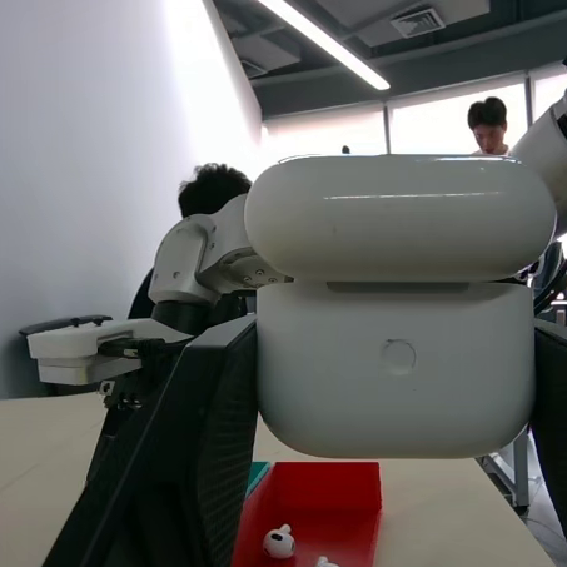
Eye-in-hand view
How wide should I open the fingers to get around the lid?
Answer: about 21 millimeters
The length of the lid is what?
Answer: about 51 millimeters
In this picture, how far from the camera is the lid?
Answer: about 77 millimeters
